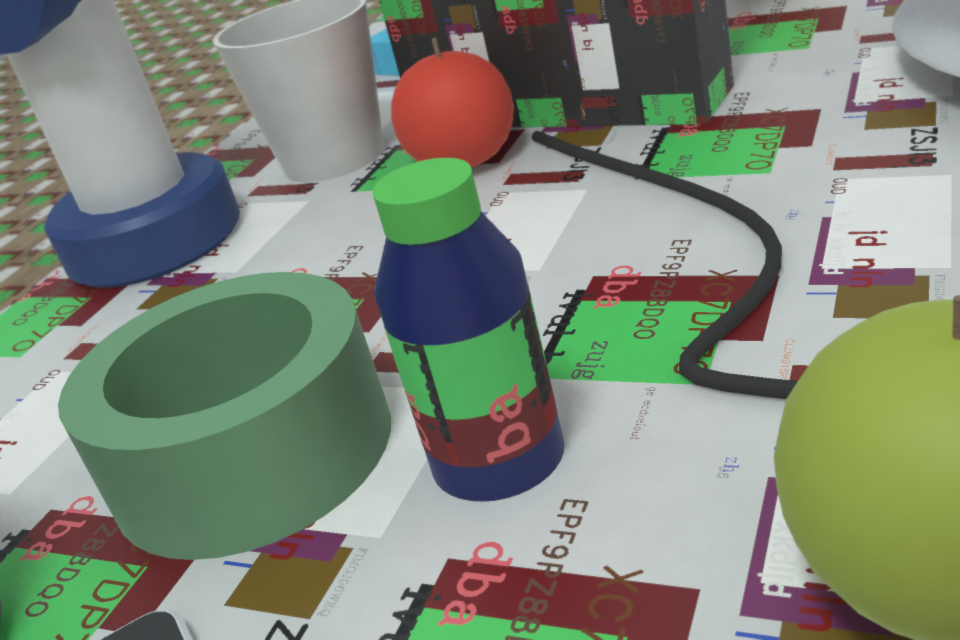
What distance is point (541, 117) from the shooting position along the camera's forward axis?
0.597m

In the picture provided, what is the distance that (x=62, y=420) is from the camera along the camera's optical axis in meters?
0.344

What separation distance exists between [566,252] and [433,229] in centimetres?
18.1

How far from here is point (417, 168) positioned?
309 millimetres

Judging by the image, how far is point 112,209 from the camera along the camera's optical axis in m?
0.538

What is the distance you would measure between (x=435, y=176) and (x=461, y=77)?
24.9cm

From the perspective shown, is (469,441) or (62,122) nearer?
(469,441)

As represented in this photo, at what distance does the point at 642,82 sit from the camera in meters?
0.555

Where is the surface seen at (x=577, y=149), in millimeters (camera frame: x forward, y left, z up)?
(546, -52, 91)

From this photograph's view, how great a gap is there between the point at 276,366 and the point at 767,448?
194 millimetres

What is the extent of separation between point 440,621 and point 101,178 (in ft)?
1.109

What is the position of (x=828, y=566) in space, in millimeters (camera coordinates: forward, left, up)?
(236, -80, -57)

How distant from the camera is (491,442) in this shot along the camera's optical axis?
322 millimetres

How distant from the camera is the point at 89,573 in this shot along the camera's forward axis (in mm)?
349

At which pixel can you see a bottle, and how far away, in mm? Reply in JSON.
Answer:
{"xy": [464, 335], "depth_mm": 301}

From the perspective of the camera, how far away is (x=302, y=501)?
0.340 meters

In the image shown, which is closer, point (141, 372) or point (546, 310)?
point (141, 372)

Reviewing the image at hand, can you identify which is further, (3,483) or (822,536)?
(3,483)

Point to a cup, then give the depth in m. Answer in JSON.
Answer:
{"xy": [309, 84], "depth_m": 0.568}
